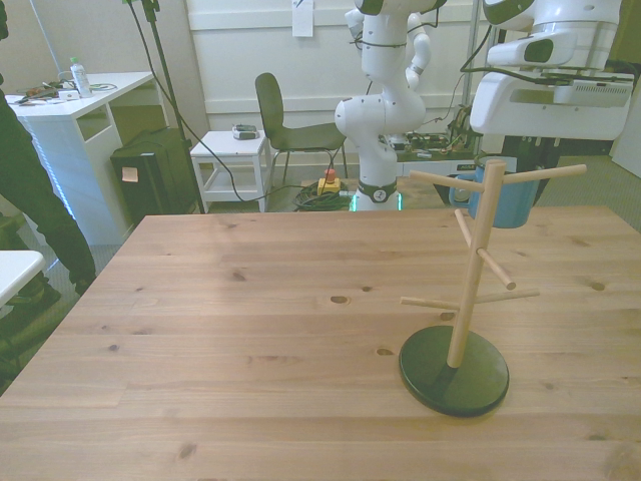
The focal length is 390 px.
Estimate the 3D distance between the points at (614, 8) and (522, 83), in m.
0.111
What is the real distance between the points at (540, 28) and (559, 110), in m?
0.099
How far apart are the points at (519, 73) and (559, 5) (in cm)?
8.2
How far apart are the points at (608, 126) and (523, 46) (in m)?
0.171
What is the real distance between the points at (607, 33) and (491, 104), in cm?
13.5
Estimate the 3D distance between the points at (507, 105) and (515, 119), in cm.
2.1
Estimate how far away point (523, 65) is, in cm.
45.3
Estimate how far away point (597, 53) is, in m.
0.439
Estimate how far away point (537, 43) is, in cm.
43.7
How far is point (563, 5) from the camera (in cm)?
43.8
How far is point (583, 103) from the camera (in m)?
0.486
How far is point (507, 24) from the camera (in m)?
0.525
